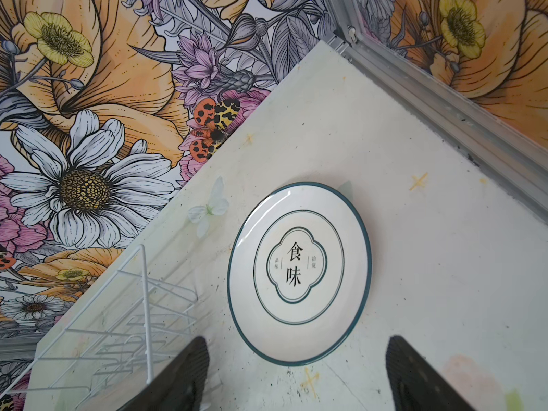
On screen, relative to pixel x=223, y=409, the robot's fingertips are higher.
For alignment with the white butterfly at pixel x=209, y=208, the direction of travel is left.
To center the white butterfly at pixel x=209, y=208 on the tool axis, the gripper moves 160 millimeters to the left and 94 millimeters down.
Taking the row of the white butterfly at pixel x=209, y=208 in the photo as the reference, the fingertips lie below it.
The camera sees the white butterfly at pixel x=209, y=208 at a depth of 434 millimeters.
